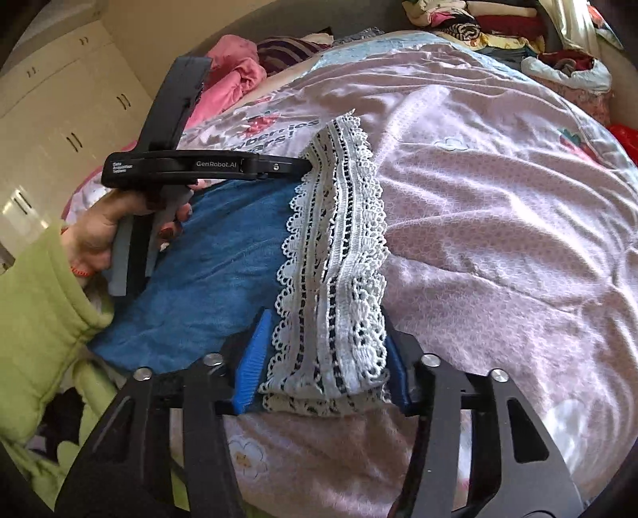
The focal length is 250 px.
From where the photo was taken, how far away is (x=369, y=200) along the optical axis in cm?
13.6

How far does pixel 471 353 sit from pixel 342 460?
0.252 ft

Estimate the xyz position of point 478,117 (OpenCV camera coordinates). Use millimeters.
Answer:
(151, -129, 167)

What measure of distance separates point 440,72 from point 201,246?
406 mm

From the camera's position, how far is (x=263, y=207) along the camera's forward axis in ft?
0.622

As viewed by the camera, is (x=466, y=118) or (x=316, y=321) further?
(x=466, y=118)

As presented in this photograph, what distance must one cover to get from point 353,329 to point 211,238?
0.151 m

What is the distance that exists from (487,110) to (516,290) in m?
0.189

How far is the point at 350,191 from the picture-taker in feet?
0.473

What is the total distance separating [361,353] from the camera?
0.091m

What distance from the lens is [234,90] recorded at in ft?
2.832

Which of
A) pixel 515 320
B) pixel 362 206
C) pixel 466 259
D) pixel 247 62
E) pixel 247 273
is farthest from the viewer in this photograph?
pixel 247 62

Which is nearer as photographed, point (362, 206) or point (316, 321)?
point (316, 321)

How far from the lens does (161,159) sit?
12.9 cm

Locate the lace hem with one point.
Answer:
(335, 255)

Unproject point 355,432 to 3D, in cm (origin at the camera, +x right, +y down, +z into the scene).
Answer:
(1.7, 8.2, 9.0)

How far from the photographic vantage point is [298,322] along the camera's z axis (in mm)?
122

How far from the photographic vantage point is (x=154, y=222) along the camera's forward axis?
17.2 centimetres
